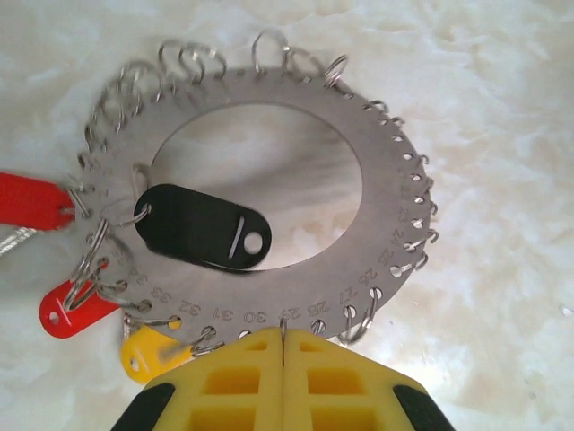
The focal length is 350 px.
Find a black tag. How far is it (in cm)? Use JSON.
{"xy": [202, 224], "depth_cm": 14.4}
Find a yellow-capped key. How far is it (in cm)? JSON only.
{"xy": [148, 352], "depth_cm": 15.3}
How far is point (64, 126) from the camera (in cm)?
16.4
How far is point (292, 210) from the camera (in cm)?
18.5
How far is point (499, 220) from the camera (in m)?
0.210
